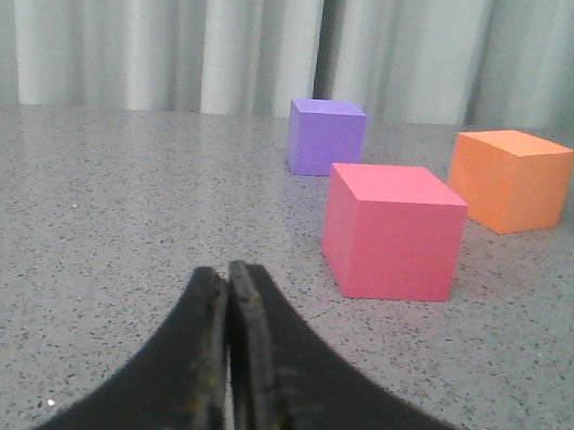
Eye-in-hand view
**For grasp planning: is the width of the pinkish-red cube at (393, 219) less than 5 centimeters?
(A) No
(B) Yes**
A

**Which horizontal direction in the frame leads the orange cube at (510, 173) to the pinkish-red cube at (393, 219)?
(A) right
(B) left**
B

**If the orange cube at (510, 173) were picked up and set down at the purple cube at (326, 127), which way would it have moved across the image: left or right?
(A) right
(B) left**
B

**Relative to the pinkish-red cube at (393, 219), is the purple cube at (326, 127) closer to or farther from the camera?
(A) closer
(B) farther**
B

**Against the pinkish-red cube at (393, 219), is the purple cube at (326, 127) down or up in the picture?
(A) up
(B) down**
A

